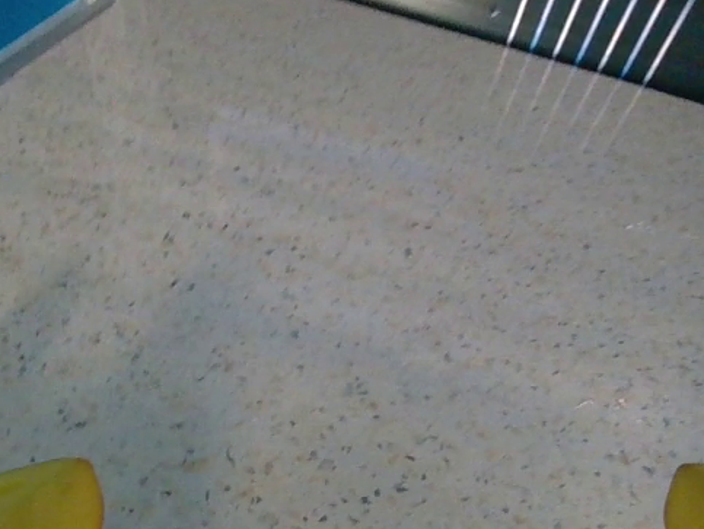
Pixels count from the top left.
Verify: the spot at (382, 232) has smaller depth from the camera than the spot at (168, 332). No.
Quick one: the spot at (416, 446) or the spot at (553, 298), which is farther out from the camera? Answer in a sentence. Between the spot at (553, 298) and the spot at (416, 446), the one lying at greater depth is the spot at (553, 298).
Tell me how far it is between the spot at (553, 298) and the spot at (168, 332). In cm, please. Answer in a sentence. Between the spot at (553, 298) and the spot at (168, 332), the distance is 16.5 cm.
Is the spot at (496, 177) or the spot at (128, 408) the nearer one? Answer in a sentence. Depth-wise, of the spot at (496, 177) and the spot at (128, 408), the nearer is the spot at (128, 408).
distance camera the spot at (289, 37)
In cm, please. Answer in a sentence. Along the camera's viewing axis, the spot at (289, 37) is 38.5 cm out.
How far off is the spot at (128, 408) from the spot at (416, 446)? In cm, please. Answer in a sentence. A straight line from the spot at (416, 446) to the spot at (128, 408) would be 9.7 cm long.
